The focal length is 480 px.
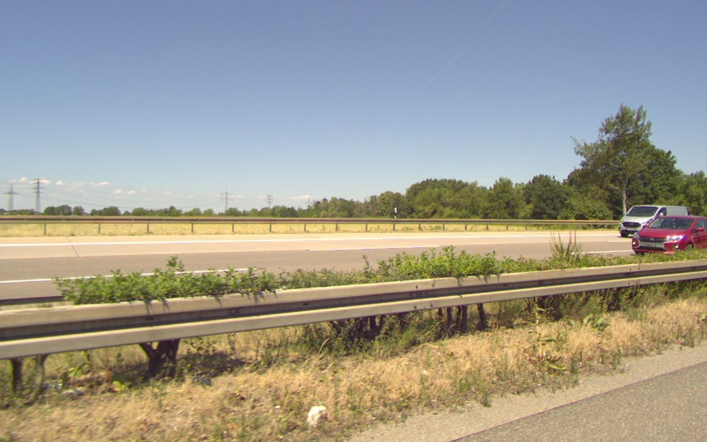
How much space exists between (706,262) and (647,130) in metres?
44.7

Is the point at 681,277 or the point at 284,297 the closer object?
the point at 284,297

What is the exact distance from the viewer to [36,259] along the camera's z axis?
10.9 m

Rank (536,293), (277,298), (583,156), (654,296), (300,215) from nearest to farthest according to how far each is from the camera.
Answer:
1. (277,298)
2. (536,293)
3. (654,296)
4. (300,215)
5. (583,156)

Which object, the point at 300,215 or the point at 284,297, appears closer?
the point at 284,297

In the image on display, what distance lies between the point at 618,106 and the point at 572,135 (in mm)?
4478

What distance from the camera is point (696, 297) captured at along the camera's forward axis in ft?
26.3

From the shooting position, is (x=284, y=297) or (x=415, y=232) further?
(x=415, y=232)

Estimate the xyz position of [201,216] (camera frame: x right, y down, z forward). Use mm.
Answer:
(-7088, -180, 21814)

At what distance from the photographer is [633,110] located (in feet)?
154

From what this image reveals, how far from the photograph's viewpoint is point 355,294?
4.59 meters

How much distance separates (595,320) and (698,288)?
368 cm

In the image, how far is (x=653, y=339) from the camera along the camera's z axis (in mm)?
5722

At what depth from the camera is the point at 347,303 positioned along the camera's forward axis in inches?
175

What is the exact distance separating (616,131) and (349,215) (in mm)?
33215

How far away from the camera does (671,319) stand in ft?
21.8

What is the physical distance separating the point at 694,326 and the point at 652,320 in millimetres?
514

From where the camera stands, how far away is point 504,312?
6300 mm

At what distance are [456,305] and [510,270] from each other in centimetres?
77

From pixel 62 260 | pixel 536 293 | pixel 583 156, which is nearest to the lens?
pixel 536 293

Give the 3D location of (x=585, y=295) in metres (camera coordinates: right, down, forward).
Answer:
(3.03, 0.93, 6.64)

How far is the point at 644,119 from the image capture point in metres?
46.6

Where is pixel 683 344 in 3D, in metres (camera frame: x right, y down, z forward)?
(3.65, 1.31, 5.73)
